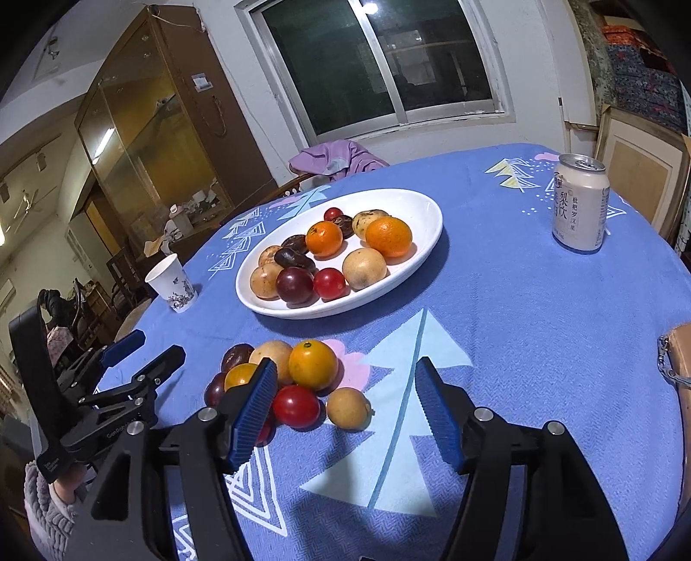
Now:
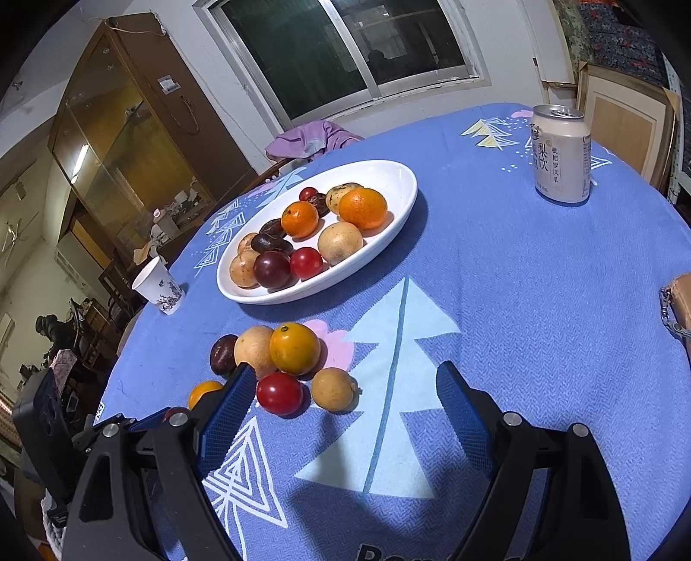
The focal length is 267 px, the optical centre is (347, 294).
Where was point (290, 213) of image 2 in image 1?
[316, 232]
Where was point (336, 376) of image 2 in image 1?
[353, 396]
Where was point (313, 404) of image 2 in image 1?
[327, 421]
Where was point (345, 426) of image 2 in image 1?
[356, 444]
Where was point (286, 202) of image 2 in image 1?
[312, 220]
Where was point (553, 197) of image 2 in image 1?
[567, 244]
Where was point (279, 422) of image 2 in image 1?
[289, 434]
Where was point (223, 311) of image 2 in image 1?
[237, 319]
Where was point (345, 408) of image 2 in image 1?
[357, 427]
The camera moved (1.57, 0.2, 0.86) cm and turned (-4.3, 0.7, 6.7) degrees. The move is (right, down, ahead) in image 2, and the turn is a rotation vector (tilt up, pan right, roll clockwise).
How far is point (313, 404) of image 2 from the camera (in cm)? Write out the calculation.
In image 1: (327, 421)
Lens distortion: too large to triangulate
Estimated depth ≈ 17.3 cm
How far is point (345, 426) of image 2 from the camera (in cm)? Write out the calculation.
In image 1: (356, 444)
Lens distortion: too large to triangulate
Estimated depth ≈ 15.4 cm
